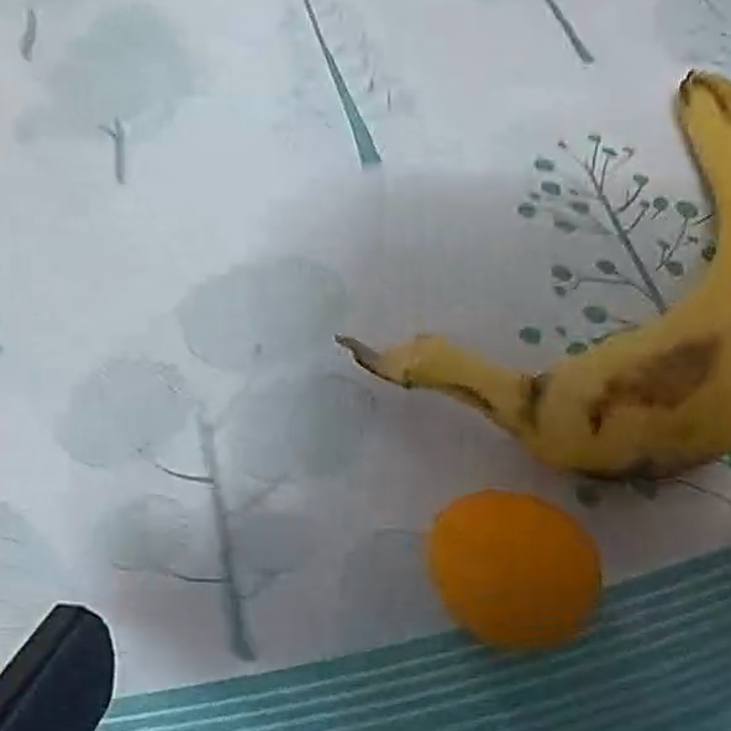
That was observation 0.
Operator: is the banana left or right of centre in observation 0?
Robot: right
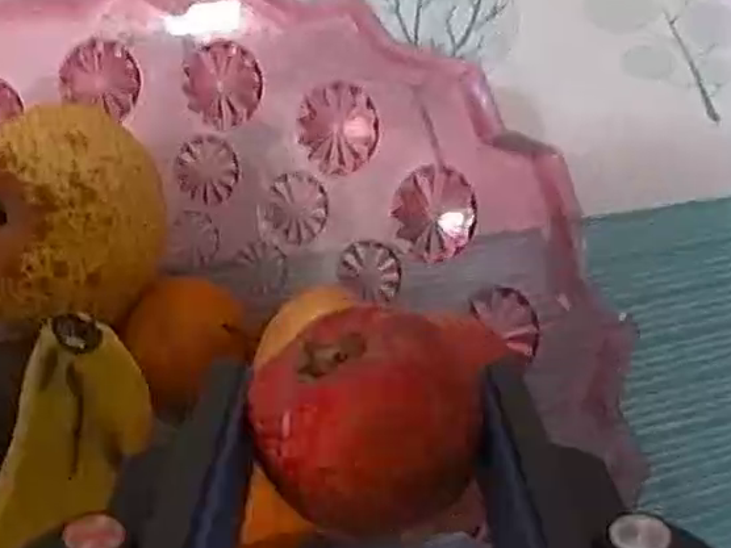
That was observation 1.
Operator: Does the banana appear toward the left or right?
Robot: left
